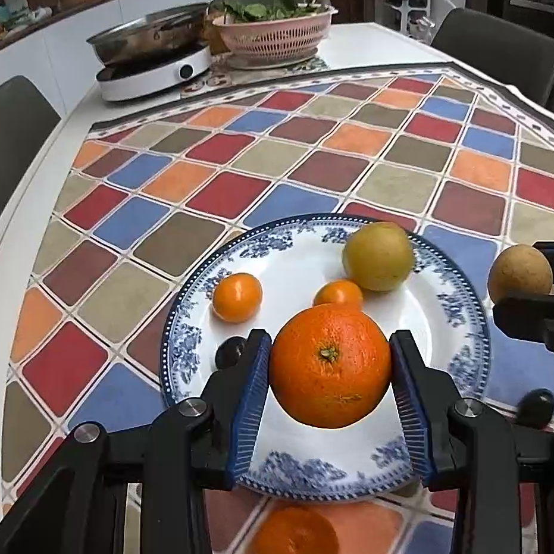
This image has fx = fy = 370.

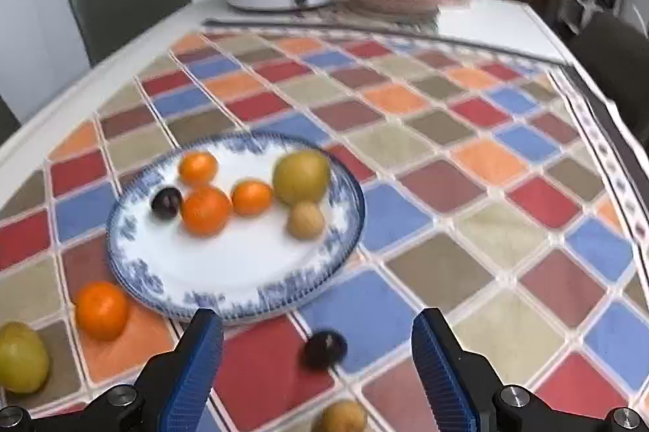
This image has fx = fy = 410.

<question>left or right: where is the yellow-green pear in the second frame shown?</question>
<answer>Left.</answer>
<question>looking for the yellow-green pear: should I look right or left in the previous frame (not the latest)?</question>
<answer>Right.</answer>
